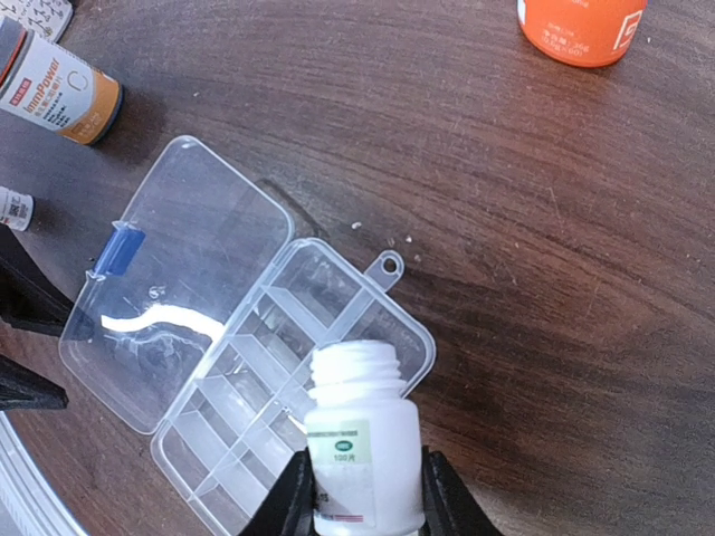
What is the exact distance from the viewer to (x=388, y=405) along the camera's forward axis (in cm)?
8.1

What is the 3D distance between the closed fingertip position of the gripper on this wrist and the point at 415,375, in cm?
4.0

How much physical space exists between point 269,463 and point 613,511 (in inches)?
5.53

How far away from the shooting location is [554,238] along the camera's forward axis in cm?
12.4

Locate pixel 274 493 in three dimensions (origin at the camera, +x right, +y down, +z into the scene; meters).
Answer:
(-0.019, 0.049, 0.070)

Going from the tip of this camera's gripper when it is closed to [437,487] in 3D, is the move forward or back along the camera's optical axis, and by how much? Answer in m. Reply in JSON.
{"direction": "back", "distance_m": 0.019}

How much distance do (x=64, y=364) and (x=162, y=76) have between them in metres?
0.205

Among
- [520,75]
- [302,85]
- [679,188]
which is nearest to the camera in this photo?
[679,188]

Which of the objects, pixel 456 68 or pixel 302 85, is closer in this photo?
pixel 456 68

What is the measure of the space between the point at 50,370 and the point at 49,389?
0.119 metres

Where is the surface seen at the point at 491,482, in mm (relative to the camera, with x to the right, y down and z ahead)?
(47, 79, 118)

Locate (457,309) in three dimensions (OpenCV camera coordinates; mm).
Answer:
(33, 16, 131)

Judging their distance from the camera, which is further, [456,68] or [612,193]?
[456,68]

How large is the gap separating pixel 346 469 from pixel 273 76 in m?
0.175

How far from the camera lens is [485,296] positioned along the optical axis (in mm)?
129

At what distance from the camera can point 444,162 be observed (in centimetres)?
14.0

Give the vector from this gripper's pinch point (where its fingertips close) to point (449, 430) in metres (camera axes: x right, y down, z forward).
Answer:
(0.030, 0.005, 0.033)

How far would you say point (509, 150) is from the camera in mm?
132

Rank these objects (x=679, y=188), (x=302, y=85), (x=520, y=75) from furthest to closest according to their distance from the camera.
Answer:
(x=302, y=85), (x=520, y=75), (x=679, y=188)

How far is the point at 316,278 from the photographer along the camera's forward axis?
14.8cm

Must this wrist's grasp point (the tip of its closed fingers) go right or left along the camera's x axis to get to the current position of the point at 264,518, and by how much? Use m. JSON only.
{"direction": "left", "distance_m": 0.021}

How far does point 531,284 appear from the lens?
0.124 m

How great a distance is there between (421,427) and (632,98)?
157mm

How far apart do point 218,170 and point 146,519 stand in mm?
204

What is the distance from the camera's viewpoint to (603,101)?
4.83 inches

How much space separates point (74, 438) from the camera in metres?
0.189

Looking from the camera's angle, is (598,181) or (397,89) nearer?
(598,181)
